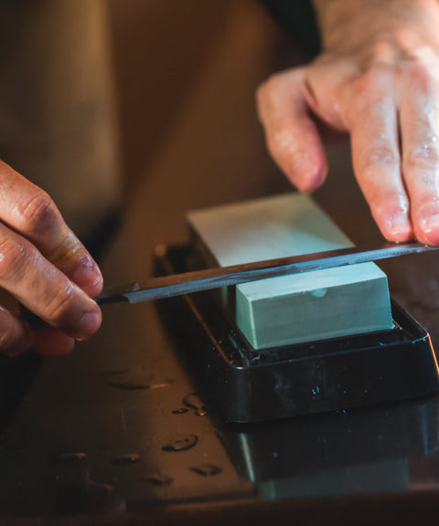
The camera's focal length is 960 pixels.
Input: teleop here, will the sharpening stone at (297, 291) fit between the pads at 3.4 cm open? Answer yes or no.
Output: No
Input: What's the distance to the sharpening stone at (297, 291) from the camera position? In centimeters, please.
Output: Approximately 38.0 cm
